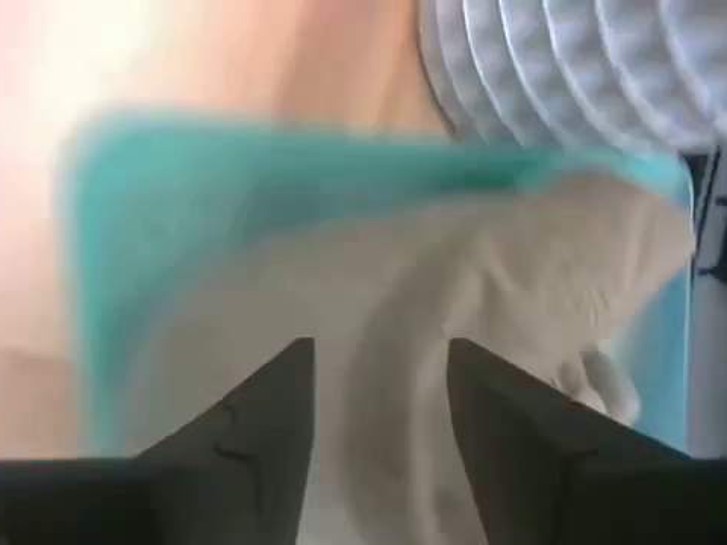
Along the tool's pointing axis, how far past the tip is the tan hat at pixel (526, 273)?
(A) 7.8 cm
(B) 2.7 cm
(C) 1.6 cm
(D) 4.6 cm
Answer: D
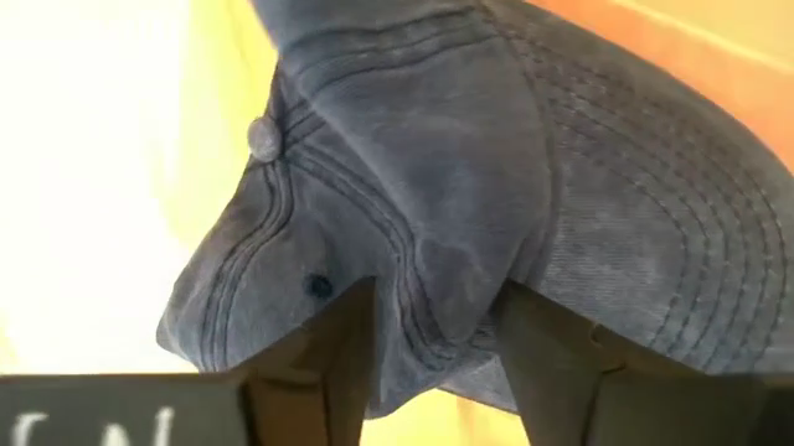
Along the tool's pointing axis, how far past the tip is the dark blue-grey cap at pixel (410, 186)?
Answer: 0.5 cm
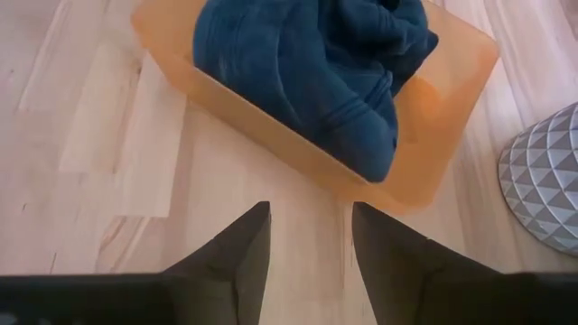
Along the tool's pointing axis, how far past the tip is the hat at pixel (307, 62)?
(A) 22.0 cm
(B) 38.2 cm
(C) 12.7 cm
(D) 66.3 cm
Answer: C
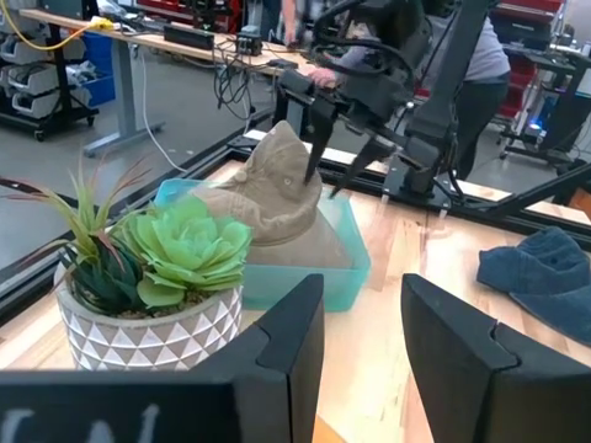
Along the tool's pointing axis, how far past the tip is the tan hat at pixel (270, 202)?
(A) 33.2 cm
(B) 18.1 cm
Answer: A
